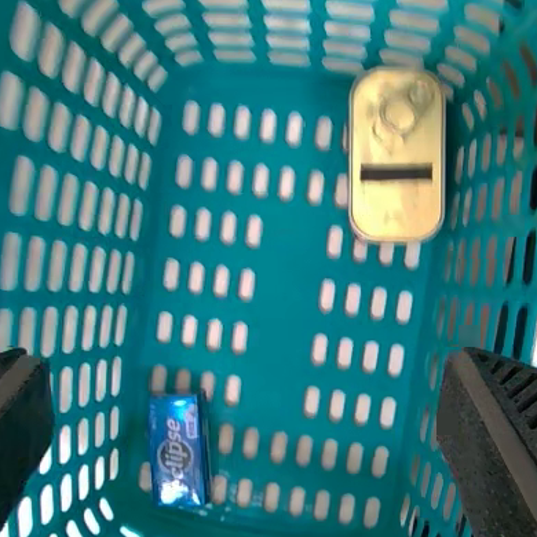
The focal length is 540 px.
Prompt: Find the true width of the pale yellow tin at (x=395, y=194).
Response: 57 mm.

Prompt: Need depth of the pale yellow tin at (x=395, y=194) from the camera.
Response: 318 mm.

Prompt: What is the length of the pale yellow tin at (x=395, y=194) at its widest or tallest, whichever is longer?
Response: 103 mm.

